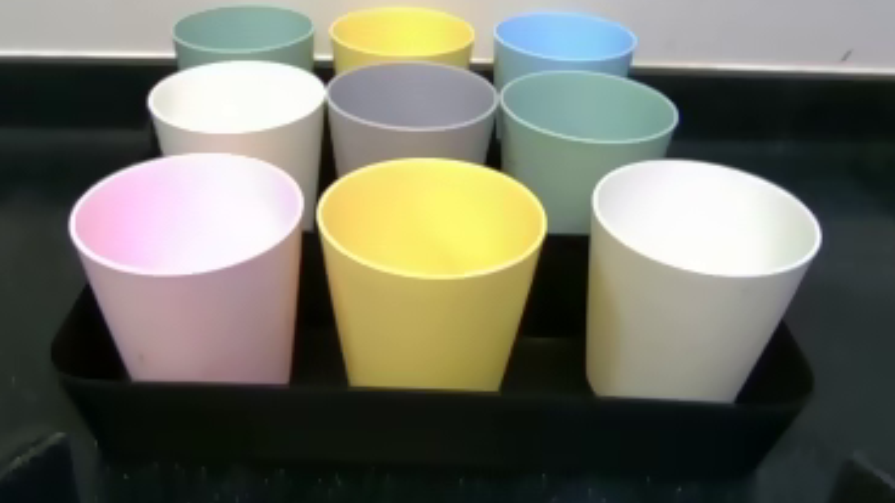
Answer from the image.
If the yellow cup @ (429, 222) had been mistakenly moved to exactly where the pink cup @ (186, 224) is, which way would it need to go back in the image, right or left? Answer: Right
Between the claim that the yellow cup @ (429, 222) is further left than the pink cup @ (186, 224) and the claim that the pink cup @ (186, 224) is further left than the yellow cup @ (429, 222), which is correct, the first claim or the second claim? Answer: The second claim
